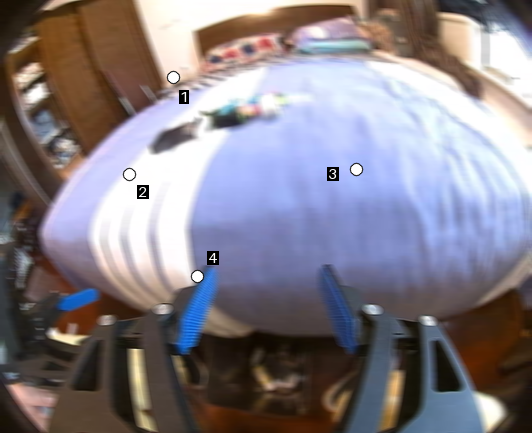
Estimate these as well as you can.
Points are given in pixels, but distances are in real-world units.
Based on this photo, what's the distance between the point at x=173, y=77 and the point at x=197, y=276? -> 229.0 cm
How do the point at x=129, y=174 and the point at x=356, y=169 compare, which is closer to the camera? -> the point at x=356, y=169
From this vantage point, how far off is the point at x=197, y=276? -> 17.3 cm
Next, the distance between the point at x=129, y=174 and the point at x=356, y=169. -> 33.1 cm
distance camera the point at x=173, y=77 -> 161.1 cm
